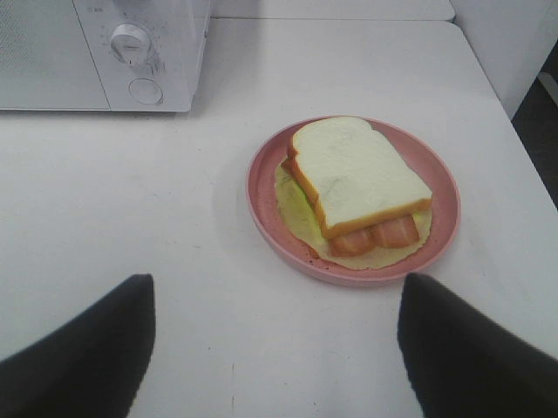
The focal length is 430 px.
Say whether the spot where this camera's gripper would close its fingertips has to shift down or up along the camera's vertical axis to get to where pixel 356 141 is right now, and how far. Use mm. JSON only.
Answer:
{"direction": "up", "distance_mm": 82}

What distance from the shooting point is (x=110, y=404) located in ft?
0.30

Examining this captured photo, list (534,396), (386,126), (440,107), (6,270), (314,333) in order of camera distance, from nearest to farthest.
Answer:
(534,396), (314,333), (6,270), (386,126), (440,107)

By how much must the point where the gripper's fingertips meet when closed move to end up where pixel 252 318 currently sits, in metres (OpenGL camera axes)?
(-0.022, -0.076, -0.249)

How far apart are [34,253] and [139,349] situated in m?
0.36

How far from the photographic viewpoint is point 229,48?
62.7 cm

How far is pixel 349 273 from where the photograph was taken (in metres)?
0.39

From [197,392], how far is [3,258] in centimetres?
22.4

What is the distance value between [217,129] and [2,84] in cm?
23.8

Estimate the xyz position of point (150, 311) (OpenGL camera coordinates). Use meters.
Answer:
(-0.033, -0.031, -0.115)

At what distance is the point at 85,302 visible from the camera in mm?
377

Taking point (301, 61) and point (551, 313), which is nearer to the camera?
point (551, 313)

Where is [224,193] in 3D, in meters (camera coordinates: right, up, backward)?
(-0.056, -0.002, -0.455)

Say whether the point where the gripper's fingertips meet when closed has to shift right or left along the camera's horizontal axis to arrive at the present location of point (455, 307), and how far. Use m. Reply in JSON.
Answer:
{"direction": "right", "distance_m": 0.039}

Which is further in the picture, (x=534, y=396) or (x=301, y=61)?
(x=301, y=61)

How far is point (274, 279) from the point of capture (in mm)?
393

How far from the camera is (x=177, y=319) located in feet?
1.21

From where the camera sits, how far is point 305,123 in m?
0.48

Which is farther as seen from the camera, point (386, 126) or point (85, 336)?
point (386, 126)

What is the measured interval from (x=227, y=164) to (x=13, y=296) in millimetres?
234

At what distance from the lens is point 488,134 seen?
521mm

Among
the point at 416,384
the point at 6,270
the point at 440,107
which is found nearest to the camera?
the point at 416,384

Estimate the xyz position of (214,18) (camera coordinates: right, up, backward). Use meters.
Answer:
(-0.098, 0.269, -0.678)

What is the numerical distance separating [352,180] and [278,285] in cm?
11.7

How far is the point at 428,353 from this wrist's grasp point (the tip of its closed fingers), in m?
0.04

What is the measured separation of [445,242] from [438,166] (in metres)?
0.09

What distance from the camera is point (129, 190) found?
0.46m
